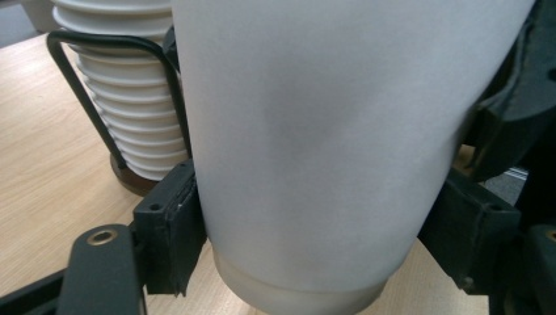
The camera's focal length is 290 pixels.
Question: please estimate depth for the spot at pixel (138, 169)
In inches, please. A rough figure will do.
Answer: about 9 in

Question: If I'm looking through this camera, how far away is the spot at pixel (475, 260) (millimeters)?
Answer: about 69 mm

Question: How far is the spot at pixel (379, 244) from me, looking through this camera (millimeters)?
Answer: about 66 mm

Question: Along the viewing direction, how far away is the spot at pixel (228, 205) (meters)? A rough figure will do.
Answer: about 0.07 m

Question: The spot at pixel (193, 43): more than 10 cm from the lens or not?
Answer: nope

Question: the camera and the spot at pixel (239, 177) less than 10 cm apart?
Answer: yep

